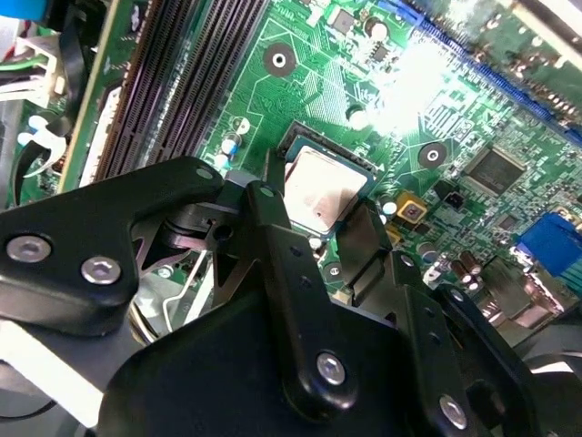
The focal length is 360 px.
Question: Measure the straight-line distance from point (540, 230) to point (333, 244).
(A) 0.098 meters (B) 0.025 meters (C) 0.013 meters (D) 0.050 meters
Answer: A

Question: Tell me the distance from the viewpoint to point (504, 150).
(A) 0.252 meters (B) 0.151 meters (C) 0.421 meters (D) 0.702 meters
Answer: B

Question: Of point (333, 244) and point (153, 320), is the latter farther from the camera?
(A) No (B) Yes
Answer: B

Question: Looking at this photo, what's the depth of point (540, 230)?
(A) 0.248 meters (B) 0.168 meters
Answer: B

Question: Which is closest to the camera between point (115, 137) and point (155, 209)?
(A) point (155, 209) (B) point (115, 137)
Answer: A

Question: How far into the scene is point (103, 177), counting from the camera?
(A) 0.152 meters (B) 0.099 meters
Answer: A

